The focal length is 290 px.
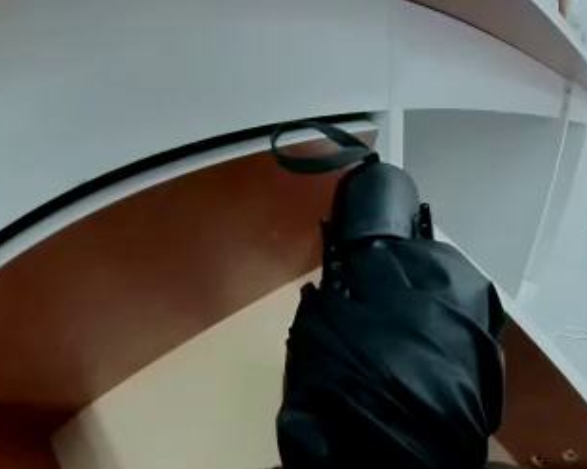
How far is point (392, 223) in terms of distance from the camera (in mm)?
112

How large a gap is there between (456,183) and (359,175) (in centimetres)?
64.5

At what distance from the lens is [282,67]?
129 millimetres

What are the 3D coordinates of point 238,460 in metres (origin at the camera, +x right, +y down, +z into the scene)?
(-0.042, 0.133, 0.143)

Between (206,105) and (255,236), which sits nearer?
(206,105)

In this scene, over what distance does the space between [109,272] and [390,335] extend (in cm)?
13.3

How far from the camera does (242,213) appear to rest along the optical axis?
0.17m

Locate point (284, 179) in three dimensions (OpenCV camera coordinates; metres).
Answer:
(-0.006, -0.031, 0.169)

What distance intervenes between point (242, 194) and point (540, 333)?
18.2 cm

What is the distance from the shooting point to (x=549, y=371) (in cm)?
10.5

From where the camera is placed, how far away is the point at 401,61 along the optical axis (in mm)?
166

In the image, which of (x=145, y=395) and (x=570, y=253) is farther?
(x=570, y=253)

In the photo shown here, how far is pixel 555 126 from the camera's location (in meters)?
0.42

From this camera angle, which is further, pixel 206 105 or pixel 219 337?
pixel 219 337

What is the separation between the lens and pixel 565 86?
370 mm

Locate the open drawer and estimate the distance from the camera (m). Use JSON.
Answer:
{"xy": [141, 416], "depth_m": 0.160}

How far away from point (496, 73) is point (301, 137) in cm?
24.1

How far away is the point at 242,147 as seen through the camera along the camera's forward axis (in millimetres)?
146

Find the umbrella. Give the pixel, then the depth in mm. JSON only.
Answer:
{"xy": [399, 346], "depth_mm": 71}
